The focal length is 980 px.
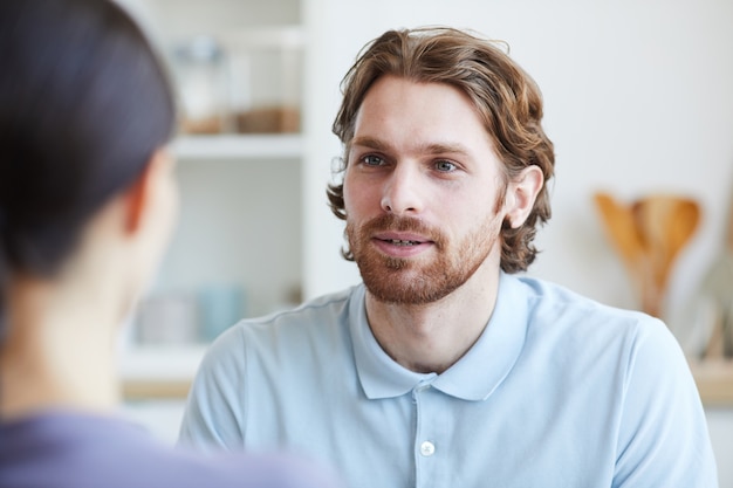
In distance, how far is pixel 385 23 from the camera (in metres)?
2.67

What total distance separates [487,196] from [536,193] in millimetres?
179

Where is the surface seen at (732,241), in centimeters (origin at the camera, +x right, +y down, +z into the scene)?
(96, -1, 257)

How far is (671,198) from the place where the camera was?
2566 mm

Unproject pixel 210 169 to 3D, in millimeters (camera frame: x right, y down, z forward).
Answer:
(-464, -222, 2896)

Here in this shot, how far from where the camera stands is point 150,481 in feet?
1.84

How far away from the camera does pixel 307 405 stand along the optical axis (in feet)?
4.71

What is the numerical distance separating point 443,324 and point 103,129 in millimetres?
927

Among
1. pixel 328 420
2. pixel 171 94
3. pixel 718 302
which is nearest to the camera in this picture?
pixel 171 94

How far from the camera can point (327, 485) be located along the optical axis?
0.62m

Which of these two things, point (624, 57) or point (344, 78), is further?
point (624, 57)

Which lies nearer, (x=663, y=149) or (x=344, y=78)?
(x=344, y=78)

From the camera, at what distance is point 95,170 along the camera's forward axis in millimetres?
574

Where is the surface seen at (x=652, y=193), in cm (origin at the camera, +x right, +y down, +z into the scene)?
(77, -14, 264)

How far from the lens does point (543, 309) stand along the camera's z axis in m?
1.50

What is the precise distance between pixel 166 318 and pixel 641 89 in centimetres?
146

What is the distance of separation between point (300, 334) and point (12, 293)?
3.11 ft

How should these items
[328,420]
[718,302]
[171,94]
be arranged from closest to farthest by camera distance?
[171,94]
[328,420]
[718,302]

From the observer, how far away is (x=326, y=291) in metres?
2.62

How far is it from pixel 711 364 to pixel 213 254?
1.42 m

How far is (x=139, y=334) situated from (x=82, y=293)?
2.29 metres

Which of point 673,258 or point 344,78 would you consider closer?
point 344,78

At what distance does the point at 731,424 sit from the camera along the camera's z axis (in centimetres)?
242
